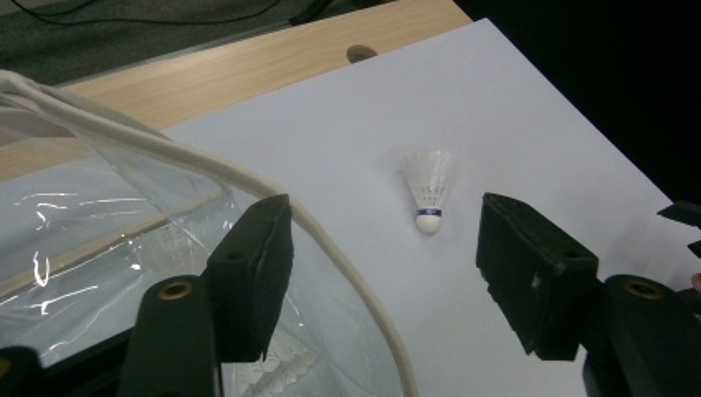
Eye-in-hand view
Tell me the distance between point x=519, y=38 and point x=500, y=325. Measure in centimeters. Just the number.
54.2
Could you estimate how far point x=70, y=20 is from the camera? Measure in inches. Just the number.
45.2
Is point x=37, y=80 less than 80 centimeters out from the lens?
No.
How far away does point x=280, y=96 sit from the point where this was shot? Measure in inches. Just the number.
16.1
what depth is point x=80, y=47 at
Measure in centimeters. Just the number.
112.1
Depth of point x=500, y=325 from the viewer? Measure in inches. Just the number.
14.1
